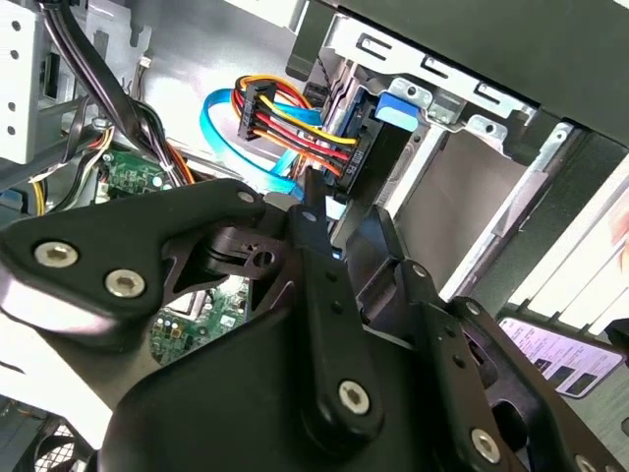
Query: Please compute the straight-line distance between the disk seen at [391, 109] and point [561, 104]. Answer in centimetres.
Result: 6.0 cm
Query: How much distance lies between point [83, 418] and point [89, 261], point to point, in centimetres?
Result: 2.7 cm
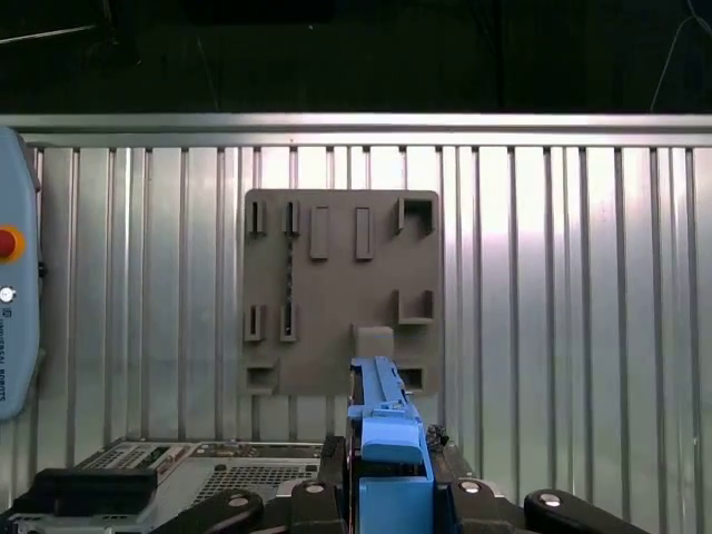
Query: Please compute the straight-line distance between the pendant seen at [12, 279] and the fixture plate seen at [339, 288]. Answer in centimetres.
Result: 32.2 cm
Query: How much distance lies between point [205, 214] and point [186, 487], point to point, in centimetres?
Result: 26.6 cm
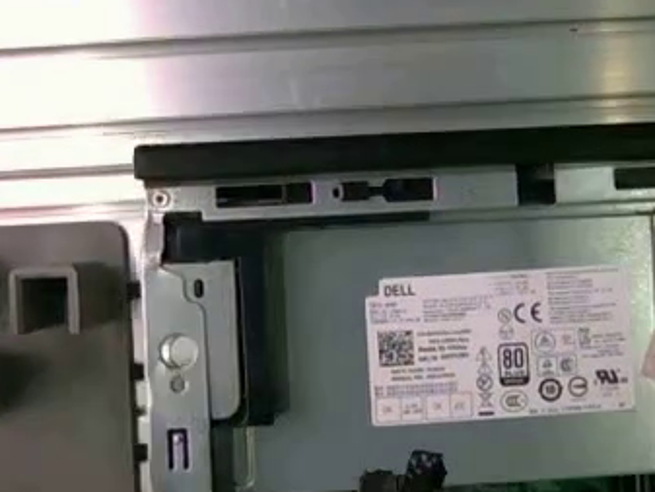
Query: Please compute the straight-line distance between the grey box seen at [471, 351] and point [111, 308]. Answer in centimetres.
Result: 20.9 cm
Query: How much distance lies between point [630, 187] and point [226, 483], point to point, in centimetres?
Result: 14.1 cm
